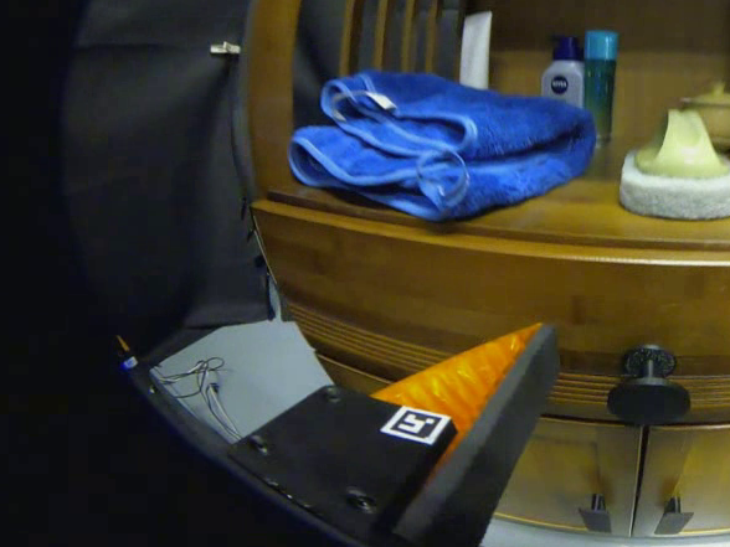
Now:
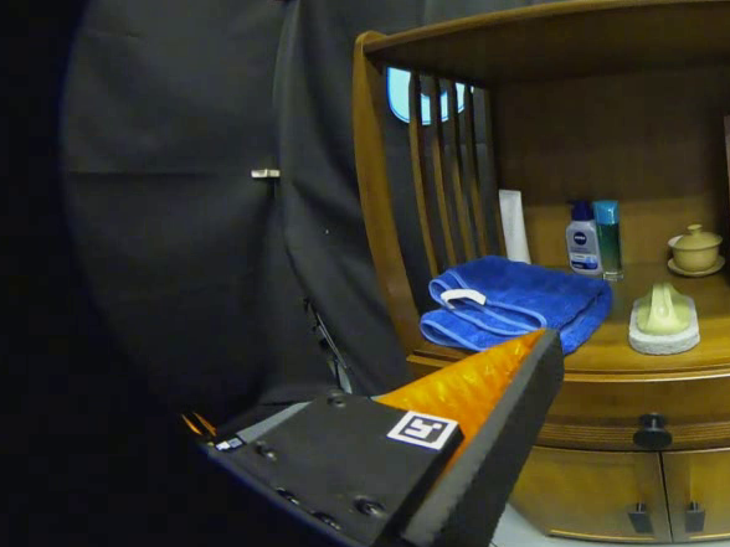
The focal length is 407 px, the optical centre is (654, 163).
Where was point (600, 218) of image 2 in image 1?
[591, 54]
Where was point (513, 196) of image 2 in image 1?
[481, 21]
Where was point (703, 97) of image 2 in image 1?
out of view
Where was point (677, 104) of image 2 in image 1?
out of view
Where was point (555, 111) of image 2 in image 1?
out of view
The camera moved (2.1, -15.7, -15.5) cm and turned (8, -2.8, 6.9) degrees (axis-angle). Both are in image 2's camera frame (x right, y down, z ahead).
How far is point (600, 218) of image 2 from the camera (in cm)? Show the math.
Match in image 1: (591, 54)
Lens distortion: too large to triangulate
Estimated depth ~ 58.7 cm
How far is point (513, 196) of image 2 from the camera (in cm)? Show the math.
Match in image 1: (481, 21)
Lens distortion: too large to triangulate
Estimated depth ~ 59.4 cm
